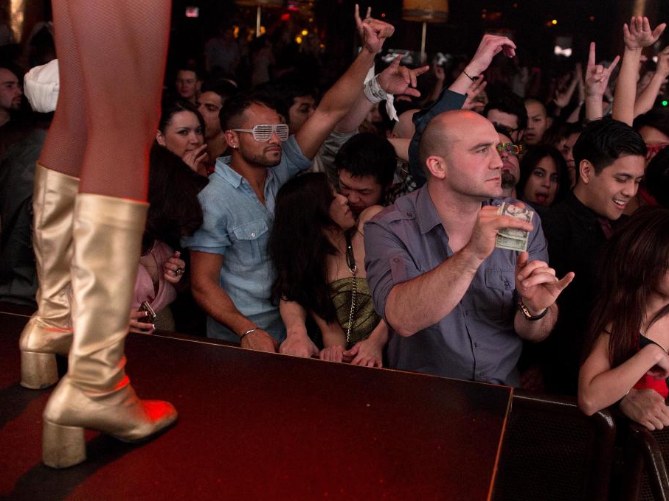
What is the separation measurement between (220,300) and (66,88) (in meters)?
1.44

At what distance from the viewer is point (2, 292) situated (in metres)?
2.45

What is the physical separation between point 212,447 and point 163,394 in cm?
22

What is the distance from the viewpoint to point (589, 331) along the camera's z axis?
2.03 meters

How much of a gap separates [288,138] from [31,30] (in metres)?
5.95

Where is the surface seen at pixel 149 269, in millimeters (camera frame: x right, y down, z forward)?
(-631, 64, 2530)

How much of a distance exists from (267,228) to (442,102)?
33.6 inches

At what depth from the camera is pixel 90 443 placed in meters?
1.14

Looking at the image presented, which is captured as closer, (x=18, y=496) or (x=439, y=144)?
(x=18, y=496)

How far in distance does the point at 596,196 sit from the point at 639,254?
0.73 metres

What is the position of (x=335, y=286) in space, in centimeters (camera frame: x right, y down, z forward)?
(0, 13, 258)

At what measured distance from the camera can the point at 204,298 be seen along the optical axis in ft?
8.43

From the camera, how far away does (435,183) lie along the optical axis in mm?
2204

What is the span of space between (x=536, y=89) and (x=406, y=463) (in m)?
9.38

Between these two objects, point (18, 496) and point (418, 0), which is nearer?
point (18, 496)

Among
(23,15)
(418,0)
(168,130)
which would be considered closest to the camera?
(168,130)

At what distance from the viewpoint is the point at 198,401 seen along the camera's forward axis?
1327 mm

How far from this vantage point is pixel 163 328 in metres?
2.57

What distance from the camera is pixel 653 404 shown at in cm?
177

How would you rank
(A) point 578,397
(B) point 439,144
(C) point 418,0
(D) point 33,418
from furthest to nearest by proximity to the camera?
(C) point 418,0
(B) point 439,144
(A) point 578,397
(D) point 33,418

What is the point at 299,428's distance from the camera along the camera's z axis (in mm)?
1243

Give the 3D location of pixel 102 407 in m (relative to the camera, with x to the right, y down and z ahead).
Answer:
(-0.32, 0.21, 1.01)

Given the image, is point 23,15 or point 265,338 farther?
point 23,15
